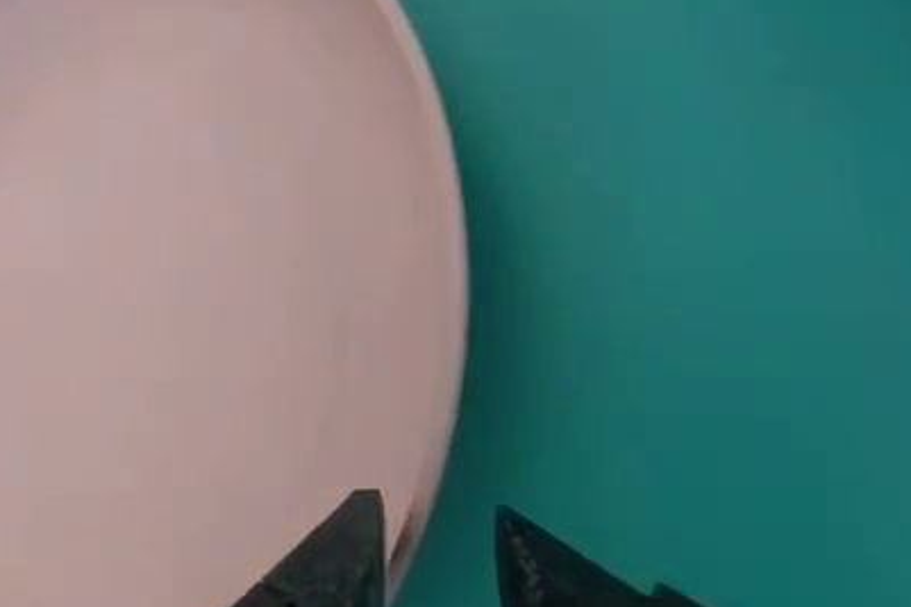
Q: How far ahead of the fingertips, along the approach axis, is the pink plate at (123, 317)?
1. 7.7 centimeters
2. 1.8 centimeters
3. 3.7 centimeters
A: 1.
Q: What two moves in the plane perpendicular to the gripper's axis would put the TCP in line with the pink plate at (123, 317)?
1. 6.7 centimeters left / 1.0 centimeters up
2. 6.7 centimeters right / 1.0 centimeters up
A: 1.
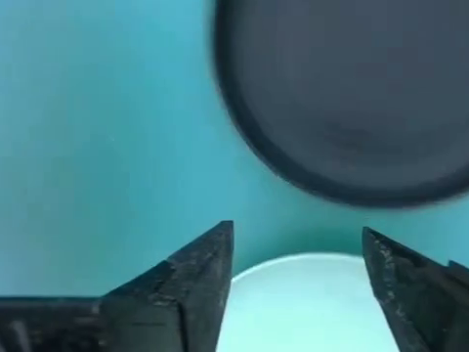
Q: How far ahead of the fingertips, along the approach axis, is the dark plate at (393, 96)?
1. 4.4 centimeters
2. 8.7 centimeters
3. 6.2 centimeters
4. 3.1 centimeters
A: 2.
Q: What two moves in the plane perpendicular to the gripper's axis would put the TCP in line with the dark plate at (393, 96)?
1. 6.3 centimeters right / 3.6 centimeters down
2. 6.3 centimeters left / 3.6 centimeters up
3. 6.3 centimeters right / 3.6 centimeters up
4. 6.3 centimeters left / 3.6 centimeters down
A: 3.
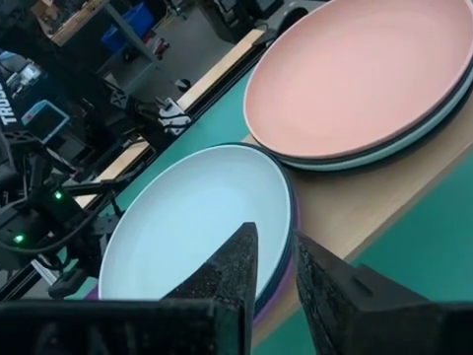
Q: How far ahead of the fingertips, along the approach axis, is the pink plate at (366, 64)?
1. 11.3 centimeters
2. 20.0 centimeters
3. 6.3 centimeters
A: 2.
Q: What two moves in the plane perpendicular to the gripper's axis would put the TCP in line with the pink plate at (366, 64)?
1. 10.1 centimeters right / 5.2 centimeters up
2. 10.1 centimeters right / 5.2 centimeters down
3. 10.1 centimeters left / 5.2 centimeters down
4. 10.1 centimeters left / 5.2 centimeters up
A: 1.
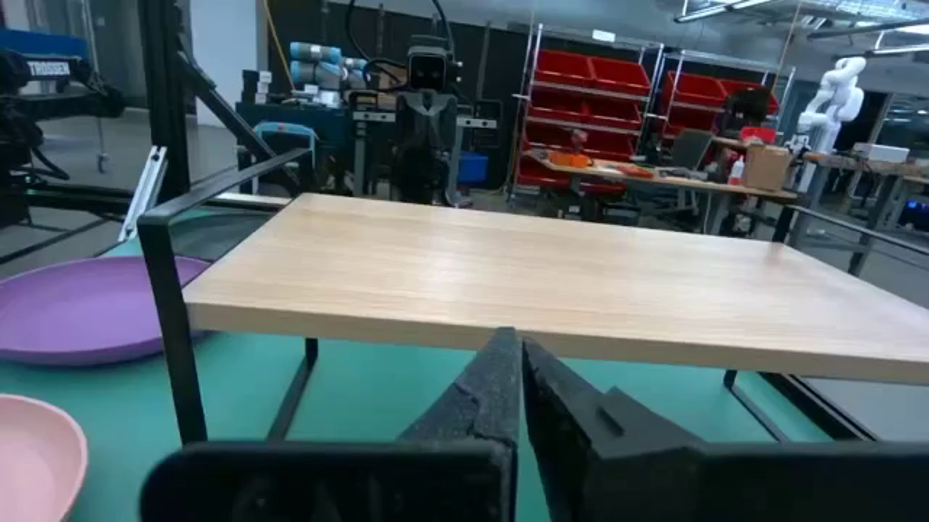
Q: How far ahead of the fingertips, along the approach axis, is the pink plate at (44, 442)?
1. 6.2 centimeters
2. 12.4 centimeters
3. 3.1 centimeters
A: 2.
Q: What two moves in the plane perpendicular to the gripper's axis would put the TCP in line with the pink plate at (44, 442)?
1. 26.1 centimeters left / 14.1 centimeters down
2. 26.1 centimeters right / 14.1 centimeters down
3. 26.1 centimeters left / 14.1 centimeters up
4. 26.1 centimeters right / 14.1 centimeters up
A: 1.
